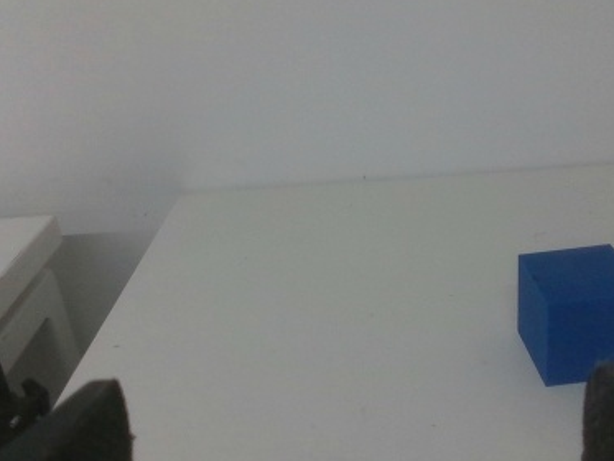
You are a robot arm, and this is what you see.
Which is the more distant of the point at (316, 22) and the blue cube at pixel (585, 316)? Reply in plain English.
Seen from the camera, of the point at (316, 22) and the blue cube at pixel (585, 316) the further one is the point at (316, 22).

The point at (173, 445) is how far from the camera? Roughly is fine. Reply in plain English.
From the viewpoint of this photo, the point at (173, 445) is 381 millimeters away.

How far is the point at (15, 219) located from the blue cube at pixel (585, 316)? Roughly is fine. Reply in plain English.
distance from the point at (15, 219) to the blue cube at pixel (585, 316) is roughly 496 millimeters

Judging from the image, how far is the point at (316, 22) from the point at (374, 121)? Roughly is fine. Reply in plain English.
Measured point to point, the point at (316, 22) and the point at (374, 121) are 94 millimeters apart.

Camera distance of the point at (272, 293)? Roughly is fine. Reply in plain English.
The distance from the camera to the point at (272, 293) comes out to 501 millimeters.

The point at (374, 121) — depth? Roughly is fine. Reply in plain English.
Relative to the camera, the point at (374, 121) sits at a depth of 623 millimeters.

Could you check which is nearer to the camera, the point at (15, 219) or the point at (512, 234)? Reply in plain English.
Between the point at (15, 219) and the point at (512, 234), the one that comes first in depth is the point at (512, 234).

